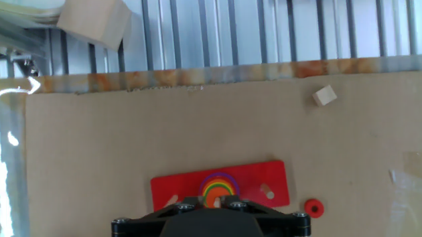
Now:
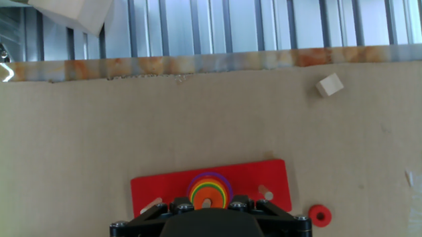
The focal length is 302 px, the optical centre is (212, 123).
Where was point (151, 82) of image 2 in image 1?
[166, 92]
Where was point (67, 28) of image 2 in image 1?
[89, 44]
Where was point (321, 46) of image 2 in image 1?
[318, 58]
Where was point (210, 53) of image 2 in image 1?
[218, 66]
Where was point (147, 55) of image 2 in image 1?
[162, 68]
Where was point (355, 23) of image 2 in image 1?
[349, 37]
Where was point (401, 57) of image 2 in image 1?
[390, 68]
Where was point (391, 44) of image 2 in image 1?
[381, 56]
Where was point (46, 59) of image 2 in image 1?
[71, 73]
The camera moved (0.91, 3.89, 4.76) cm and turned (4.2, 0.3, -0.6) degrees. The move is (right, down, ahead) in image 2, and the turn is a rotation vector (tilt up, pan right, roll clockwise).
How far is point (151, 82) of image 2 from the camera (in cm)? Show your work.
Match in image 1: (166, 92)
Lens distortion: small
With the camera's turn undone = (166, 92) rotated by (-4.2, -0.3, 0.6) degrees = (165, 114)
Parallax in y = 114 − 82 = 32 px
Pixels from centre = 114 − 123 = -9 px
Depth = (focal length × move down − pixels from centre × move ahead) / parallax = (302 × 3.89 − (-9) × 4.76) / 32 = (1174.78 − (-42.84)) / 32 = 1217.62 / 32 = 38.1 cm
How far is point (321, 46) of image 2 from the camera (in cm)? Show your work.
Match in image 1: (318, 58)
Lens distortion: small
With the camera's turn undone = (318, 58) rotated by (-4.2, -0.3, 0.6) degrees = (315, 82)
Parallax in y = 82 − 46 = 36 px
Pixels from centre = 82 − 123 = -41 px
Depth = (focal length × move down − pixels from centre × move ahead) / parallax = (302 × 3.89 − (-41) × 4.76) / 36 = (1174.78 − (-195.16)) / 36 = 1369.94 / 36 = 38.1 cm
